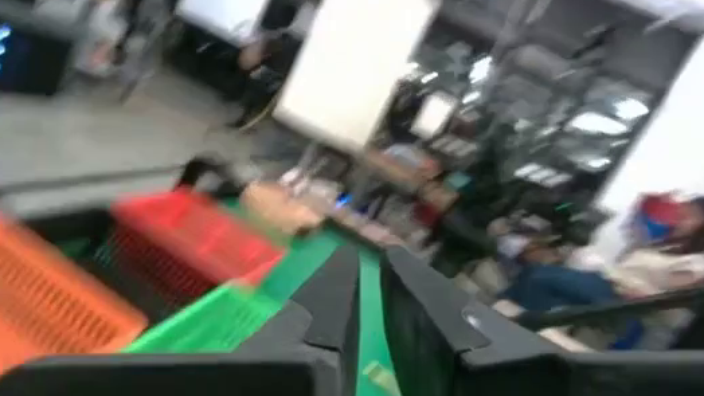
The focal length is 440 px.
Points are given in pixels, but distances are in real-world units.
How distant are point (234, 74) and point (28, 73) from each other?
1645mm

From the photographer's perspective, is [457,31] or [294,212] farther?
[457,31]

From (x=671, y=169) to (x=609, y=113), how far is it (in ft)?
1.725

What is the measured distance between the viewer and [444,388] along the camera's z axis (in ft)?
0.210

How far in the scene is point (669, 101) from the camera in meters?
2.759

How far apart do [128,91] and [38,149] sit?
158.8 cm

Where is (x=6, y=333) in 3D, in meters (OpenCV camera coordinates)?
(-0.239, 0.094, 0.286)

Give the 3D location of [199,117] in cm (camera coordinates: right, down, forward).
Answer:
(-144.0, -76.1, 401.2)

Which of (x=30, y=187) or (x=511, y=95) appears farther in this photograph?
(x=511, y=95)

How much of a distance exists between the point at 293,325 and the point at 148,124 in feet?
11.732

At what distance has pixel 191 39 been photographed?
3843 millimetres

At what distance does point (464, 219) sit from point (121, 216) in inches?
20.62

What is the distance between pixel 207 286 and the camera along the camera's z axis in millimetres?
390

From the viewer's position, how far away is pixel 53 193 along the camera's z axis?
1821mm

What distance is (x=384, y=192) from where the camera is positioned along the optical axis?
2752 millimetres

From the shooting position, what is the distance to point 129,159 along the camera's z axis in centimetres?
251.6

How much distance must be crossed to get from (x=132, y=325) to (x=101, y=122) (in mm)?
3024

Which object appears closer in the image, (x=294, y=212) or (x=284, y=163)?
(x=294, y=212)

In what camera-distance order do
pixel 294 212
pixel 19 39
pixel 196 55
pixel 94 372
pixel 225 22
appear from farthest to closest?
pixel 196 55 → pixel 225 22 → pixel 19 39 → pixel 294 212 → pixel 94 372

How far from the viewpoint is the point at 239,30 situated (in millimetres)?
3072

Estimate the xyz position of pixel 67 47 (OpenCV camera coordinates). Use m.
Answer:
(-1.879, -0.995, 2.737)

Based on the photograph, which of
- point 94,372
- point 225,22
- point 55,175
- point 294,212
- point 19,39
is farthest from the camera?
point 225,22

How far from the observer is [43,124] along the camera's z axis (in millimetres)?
2399
